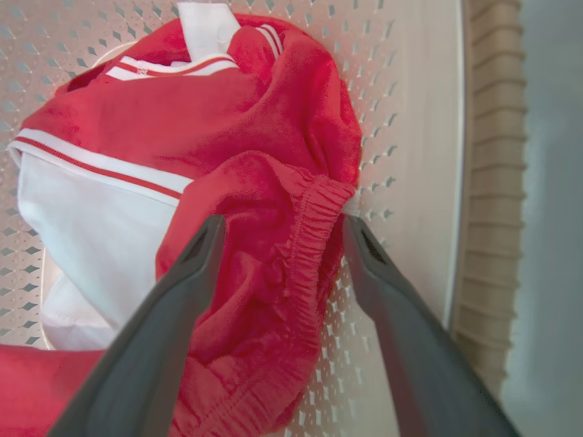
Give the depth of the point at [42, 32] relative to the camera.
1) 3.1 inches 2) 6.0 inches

2) 6.0 inches

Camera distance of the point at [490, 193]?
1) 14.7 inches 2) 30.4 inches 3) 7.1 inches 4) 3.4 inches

4) 3.4 inches

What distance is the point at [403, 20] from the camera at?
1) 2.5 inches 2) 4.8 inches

2) 4.8 inches

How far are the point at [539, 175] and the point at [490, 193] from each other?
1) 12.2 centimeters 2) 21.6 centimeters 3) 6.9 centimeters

2) 21.6 centimeters

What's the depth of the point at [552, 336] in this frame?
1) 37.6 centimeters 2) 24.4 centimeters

2) 24.4 centimeters

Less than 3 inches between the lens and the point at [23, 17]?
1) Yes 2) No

2) No

